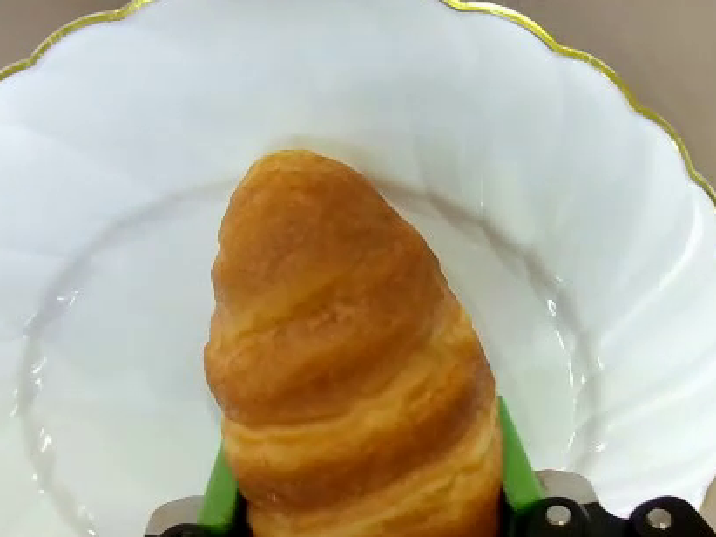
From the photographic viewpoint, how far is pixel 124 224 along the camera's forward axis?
11.8cm

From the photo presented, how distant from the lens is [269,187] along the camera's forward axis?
10.6 cm

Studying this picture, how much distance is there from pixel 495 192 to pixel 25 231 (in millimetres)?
94

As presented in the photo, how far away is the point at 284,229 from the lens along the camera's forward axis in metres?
0.103

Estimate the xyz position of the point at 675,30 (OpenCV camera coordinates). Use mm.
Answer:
(67, -49, 115)

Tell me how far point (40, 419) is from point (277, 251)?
0.084 meters

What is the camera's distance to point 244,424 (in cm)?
11.0

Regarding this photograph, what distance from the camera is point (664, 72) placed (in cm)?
11.9

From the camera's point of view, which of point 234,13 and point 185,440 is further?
point 185,440

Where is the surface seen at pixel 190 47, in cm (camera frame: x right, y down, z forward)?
(-2.8, -3.8, 10.1)

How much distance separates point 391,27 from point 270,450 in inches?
2.98

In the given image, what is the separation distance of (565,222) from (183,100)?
7.6 centimetres

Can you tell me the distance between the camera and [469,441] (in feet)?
0.368

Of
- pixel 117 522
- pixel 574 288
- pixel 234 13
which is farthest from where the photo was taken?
pixel 117 522

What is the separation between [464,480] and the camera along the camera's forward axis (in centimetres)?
11.0

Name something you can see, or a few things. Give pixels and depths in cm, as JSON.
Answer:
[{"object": "plate", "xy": [9, 258], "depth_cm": 11.9}, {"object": "bread", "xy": [349, 400], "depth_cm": 10.6}]

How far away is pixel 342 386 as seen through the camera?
106mm

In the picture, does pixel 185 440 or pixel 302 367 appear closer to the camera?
pixel 302 367
